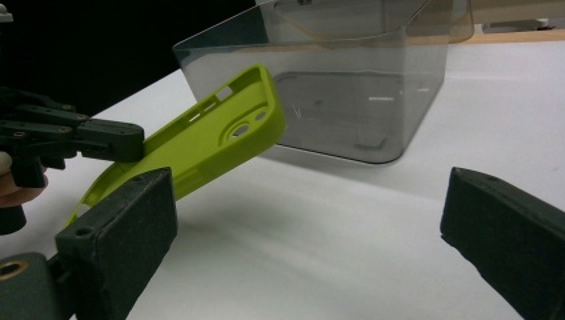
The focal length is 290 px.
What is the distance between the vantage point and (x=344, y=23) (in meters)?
0.344

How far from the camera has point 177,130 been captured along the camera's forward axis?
201 millimetres

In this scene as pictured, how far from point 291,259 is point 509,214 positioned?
0.129m

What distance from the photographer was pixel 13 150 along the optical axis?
175mm

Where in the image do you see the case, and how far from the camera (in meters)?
(207, 143), 0.165 meters

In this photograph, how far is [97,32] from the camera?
119.9cm

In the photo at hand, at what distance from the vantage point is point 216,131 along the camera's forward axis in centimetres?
16.9

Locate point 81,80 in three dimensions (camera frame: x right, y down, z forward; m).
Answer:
(-0.828, -0.328, 1.190)

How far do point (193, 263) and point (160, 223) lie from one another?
0.417 ft

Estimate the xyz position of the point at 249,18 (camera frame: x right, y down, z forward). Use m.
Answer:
(-0.041, -0.181, 0.368)

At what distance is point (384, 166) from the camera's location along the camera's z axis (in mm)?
222

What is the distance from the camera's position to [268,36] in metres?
0.397

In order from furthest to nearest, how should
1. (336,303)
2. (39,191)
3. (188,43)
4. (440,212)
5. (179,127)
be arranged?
(188,43) > (39,191) > (179,127) > (440,212) > (336,303)

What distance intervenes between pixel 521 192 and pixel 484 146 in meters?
0.168

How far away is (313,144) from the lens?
0.821ft

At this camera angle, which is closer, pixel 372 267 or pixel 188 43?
pixel 372 267

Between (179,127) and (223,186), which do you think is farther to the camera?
(223,186)

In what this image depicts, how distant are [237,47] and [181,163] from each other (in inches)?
4.49
